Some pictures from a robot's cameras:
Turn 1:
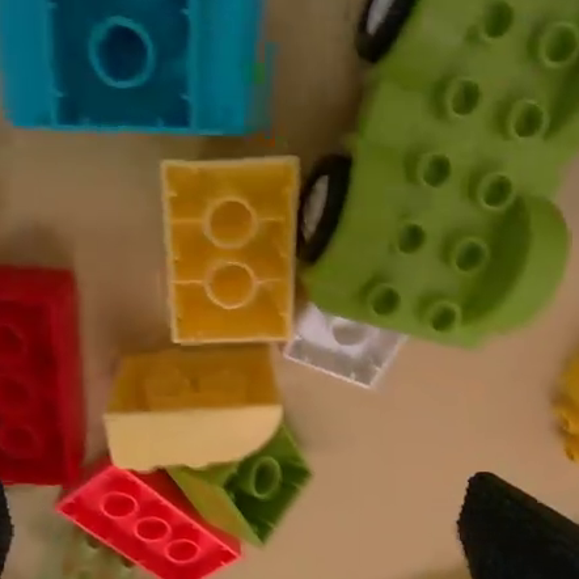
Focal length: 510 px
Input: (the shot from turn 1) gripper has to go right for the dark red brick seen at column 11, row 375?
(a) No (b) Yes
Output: (a)
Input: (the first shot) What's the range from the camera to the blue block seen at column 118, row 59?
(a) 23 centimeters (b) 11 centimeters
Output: (b)
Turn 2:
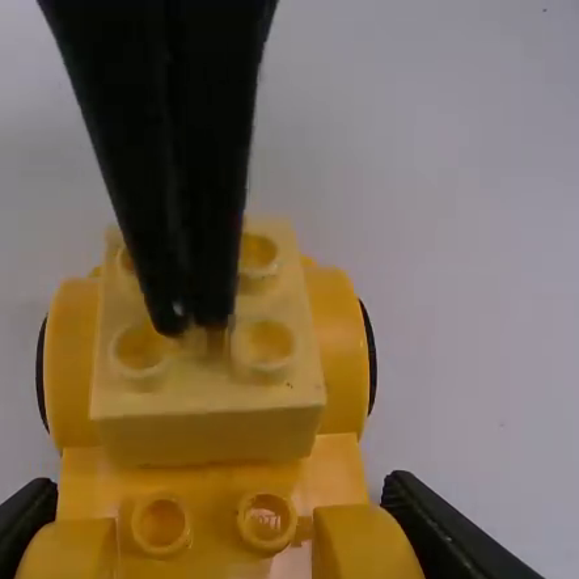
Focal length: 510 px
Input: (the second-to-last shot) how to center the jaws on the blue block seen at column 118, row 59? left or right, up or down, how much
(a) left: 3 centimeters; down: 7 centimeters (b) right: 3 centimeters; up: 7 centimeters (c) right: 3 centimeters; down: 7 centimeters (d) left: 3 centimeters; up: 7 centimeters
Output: (d)
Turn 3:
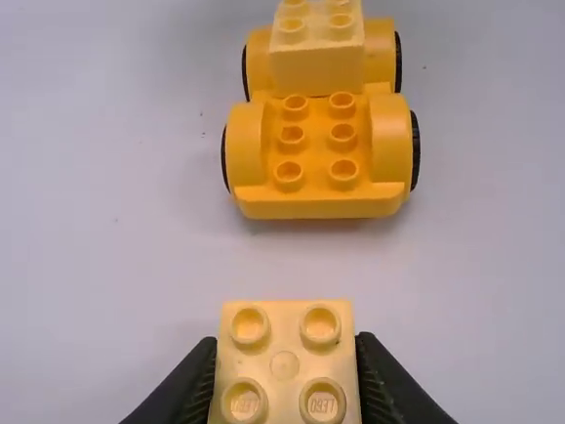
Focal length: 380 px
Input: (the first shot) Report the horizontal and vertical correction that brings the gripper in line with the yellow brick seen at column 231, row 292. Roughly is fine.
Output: left: 0 centimeters; up: 2 centimeters
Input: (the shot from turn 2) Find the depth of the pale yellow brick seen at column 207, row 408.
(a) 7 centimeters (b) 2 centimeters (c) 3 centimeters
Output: (a)
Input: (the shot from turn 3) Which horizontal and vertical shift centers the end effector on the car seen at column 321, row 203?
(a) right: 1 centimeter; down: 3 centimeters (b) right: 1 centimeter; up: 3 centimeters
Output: (b)
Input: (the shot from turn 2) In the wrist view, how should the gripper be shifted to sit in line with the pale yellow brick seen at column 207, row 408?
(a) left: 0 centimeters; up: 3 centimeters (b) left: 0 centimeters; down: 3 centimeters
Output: (a)
